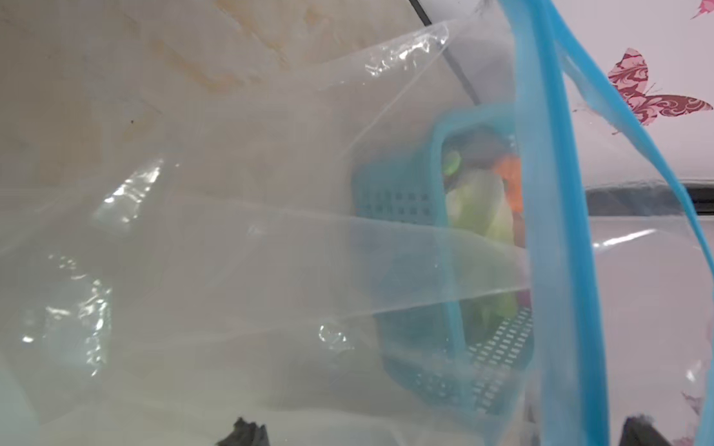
Q: Depth of pixel (137,1) from the viewer? Use cm. Format: JSON
A: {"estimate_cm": 25.3}
Q: Depth of pixel (444,15) from the viewer? Use cm. Format: JSON
A: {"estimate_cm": 51.1}
Q: Depth of pixel (682,37) from the viewer? Use cm. Format: JSON
A: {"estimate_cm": 44.6}
Q: Depth of pixel (208,35) from the viewer? Use cm. Format: JSON
A: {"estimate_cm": 28.3}
Q: Depth of pixel (154,120) from the viewer? Use cm. Format: JSON
A: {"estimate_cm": 26.1}
